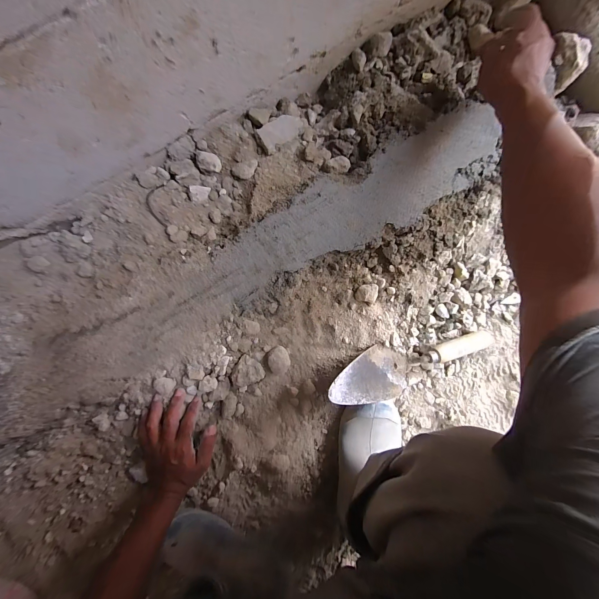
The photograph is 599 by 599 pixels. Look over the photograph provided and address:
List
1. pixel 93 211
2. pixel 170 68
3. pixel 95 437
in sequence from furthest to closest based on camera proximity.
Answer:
1. pixel 95 437
2. pixel 93 211
3. pixel 170 68

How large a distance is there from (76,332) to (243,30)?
42.4 cm

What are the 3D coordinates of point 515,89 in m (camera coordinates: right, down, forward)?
(0.241, -0.234, 0.311)

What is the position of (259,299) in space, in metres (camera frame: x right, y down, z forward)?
(-0.063, 0.000, 0.437)

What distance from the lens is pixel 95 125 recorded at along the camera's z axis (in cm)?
27.7

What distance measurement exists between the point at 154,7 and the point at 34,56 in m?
0.091

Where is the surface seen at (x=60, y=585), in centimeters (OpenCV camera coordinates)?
(-41.1, 49.3, 48.1)

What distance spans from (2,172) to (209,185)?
0.230 meters

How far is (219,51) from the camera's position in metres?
0.276

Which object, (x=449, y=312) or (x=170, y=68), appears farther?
(x=449, y=312)

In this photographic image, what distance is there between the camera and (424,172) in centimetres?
44.2

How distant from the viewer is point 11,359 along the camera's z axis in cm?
40.0

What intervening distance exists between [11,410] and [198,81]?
0.509 metres

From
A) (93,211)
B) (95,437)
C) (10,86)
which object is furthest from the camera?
(95,437)

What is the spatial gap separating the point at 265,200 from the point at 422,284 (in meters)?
0.304

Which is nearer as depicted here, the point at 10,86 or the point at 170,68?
the point at 10,86

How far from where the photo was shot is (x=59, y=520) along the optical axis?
1.535 feet

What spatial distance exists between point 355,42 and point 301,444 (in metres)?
0.653

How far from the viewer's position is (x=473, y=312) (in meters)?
0.540

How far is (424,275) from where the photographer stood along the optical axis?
1.603 feet

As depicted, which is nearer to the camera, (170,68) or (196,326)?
(170,68)

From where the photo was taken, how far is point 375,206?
1.441ft

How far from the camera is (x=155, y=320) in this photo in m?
0.412
